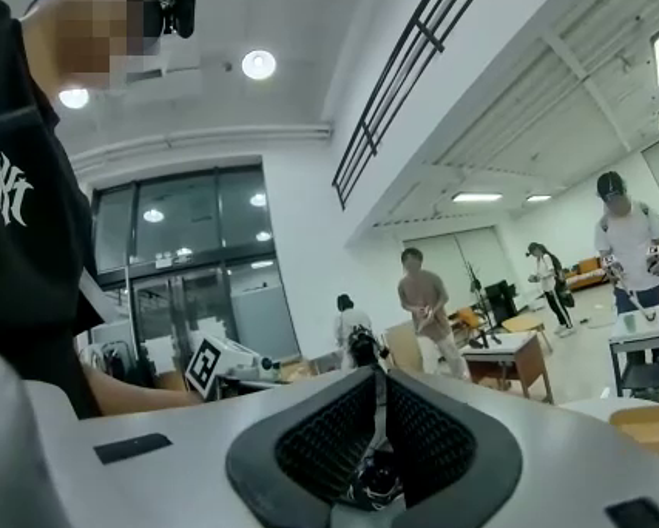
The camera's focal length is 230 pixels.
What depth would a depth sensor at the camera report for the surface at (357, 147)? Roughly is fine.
3.2 m
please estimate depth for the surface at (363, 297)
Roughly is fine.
3.9 m
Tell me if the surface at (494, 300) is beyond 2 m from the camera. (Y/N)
Y
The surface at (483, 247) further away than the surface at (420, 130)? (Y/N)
Y
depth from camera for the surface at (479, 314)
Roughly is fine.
4.2 m
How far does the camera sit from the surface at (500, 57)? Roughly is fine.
0.9 m
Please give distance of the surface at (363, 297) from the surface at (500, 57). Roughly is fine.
3.6 m
